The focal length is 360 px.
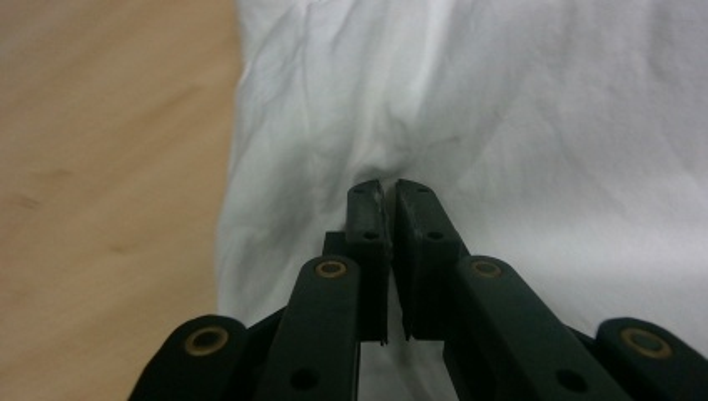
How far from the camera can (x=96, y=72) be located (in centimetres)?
18.0

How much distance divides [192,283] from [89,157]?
0.087 meters

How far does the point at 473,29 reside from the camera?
0.112m

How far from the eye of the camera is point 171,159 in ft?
0.479

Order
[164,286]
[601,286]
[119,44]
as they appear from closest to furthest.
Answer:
[601,286]
[164,286]
[119,44]

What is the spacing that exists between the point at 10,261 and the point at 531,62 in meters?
0.214

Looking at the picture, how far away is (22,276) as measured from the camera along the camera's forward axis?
149mm

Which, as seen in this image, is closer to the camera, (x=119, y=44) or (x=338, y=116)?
(x=338, y=116)

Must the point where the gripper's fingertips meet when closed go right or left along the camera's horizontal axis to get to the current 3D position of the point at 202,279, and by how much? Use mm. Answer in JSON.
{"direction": "left", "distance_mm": 61}

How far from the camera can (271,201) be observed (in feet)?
0.360

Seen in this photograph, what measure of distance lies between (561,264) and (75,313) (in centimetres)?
16.5

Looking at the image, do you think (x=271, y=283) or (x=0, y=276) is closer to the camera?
(x=271, y=283)

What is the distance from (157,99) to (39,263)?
0.275 ft

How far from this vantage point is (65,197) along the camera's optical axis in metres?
0.157

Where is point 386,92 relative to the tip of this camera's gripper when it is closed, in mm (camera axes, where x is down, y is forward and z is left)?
(-42, 3, -1)

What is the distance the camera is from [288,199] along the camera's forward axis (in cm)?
11.0

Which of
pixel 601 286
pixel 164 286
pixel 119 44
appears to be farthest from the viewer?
pixel 119 44

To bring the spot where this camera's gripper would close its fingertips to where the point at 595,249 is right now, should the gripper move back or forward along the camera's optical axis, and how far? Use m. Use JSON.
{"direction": "back", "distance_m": 0.024}

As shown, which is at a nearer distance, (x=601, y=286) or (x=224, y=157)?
(x=601, y=286)

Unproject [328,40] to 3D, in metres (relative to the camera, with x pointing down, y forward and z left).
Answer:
(-0.056, 0.127, 0.009)

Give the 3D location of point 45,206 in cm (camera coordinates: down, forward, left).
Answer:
(0.2, 15.8, 13.6)

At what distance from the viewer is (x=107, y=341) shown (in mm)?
127

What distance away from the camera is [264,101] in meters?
0.127

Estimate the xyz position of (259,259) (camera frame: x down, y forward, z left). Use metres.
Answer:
(0.017, 0.102, 0.027)

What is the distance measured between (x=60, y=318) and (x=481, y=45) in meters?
0.178

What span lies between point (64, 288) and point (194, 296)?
6.2 cm

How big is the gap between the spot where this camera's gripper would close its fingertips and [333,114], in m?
0.040
